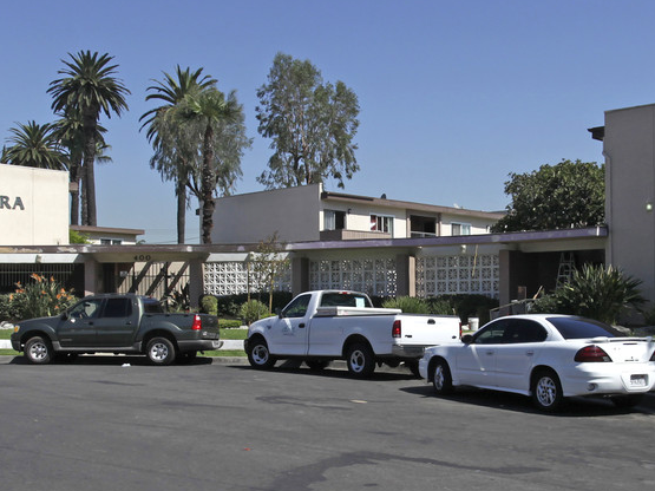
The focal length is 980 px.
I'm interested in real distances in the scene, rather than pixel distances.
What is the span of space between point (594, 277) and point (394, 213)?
20272 mm

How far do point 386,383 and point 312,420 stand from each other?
556cm

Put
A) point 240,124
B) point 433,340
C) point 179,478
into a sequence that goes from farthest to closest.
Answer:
1. point 240,124
2. point 433,340
3. point 179,478

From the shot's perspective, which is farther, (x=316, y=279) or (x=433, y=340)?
(x=316, y=279)

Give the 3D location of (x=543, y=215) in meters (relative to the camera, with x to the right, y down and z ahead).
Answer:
(9.07, -1.27, 40.65)

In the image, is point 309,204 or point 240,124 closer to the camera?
point 309,204

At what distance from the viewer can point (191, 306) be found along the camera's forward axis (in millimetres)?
39139

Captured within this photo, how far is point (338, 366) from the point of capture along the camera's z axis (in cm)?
2188

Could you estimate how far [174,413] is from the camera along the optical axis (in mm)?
13354

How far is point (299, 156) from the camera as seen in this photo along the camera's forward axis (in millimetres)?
61461

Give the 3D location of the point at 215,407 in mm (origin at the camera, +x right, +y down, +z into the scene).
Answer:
(-1552, 2257, 14009)

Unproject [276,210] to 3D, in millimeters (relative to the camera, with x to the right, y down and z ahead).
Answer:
(-2200, -1559, 43387)

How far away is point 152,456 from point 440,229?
123 feet

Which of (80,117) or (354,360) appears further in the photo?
(80,117)

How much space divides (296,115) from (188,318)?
132 ft

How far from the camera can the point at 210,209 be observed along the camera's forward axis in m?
50.0

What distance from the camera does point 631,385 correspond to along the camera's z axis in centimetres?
1349

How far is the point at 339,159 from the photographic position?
62.2 m

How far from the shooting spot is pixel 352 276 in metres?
35.7

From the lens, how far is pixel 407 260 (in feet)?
109

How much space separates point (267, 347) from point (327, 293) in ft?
5.73

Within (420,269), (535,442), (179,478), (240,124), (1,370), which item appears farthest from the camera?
(240,124)

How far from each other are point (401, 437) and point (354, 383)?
6.71 metres
